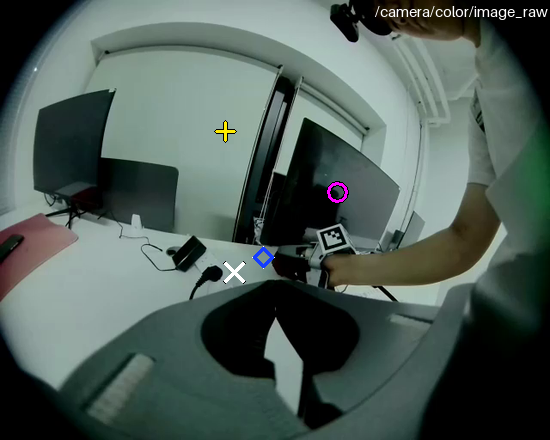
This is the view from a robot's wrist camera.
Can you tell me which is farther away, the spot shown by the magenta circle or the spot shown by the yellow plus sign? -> The spot shown by the yellow plus sign
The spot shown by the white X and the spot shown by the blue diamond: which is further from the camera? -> The spot shown by the blue diamond
